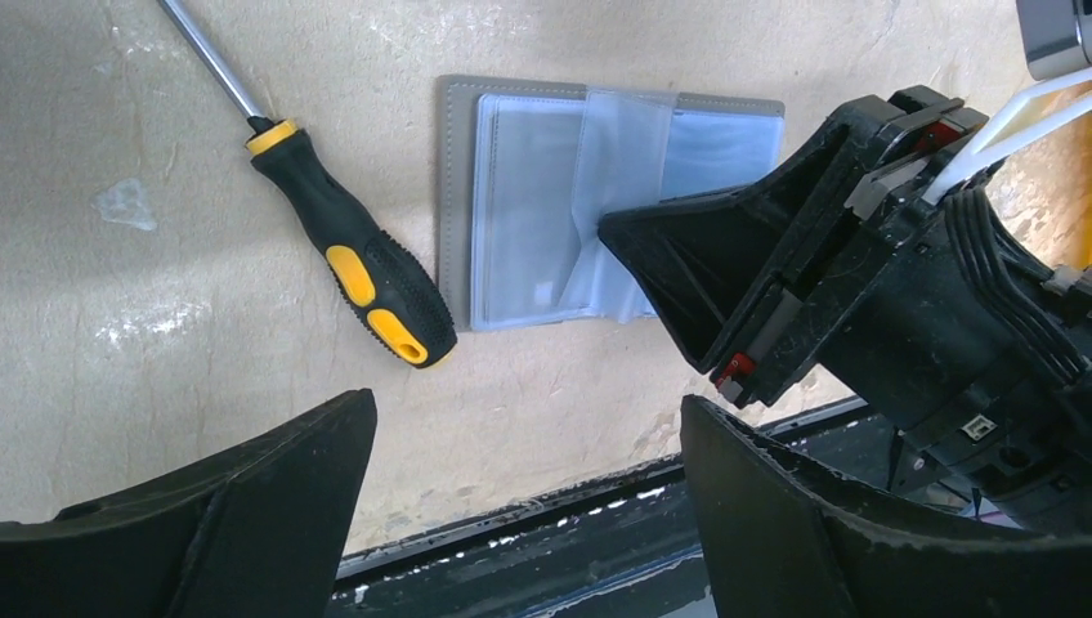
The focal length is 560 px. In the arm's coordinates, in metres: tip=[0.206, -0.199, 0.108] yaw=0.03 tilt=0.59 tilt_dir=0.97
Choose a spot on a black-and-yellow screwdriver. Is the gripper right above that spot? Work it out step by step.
Black-and-yellow screwdriver: pixel (392, 295)
Going straight down, the gripper lands at: (447, 289)
Gap right in the picture ≈ -0.026 m
Gap up in the picture ≈ 0.010 m
Picture right, in the arm's axes = (cos(yaw), sin(yaw)) = (cos(0.03), sin(0.03)) = (1.000, 0.030)
Picture up, in the arm's axes = (-sin(yaw), cos(yaw)) = (-0.030, 1.000)
Move = gap right × picture right + gap up × picture up = -0.026 × (1.000, 0.030) + 0.010 × (-0.030, 1.000) = (-0.026, 0.009) m
Goal = tip + move = (0.206, -0.199) + (-0.026, 0.009) = (0.180, -0.190) m
Distance to move = √((-0.026)² + 0.009²) = 0.028 m
Lined up (within 0.02 m)? 0.028 ≥ 0.02, so no
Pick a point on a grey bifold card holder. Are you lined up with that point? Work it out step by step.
Grey bifold card holder: pixel (563, 153)
Going straight down, the gripper lands at: (447, 289)
Gap right in the picture ≈ 0.051 m
Gap up in the picture ≈ 0.055 m
Picture right, in the arm's axes = (cos(yaw), sin(yaw)) = (cos(0.03), sin(0.03)) = (1.000, 0.030)
Picture up, in the arm's axes = (-sin(yaw), cos(yaw)) = (-0.030, 1.000)
Move = gap right × picture right + gap up × picture up = 0.051 × (1.000, 0.030) + 0.055 × (-0.030, 1.000) = (0.049, 0.057) m
Goal = tip + move = (0.206, -0.199) + (0.049, 0.057) = (0.255, -0.142) m
Distance to move = √(0.049² + 0.057²) = 0.075 m
Lined up (within 0.02 m)? 0.075 ≥ 0.02, so no
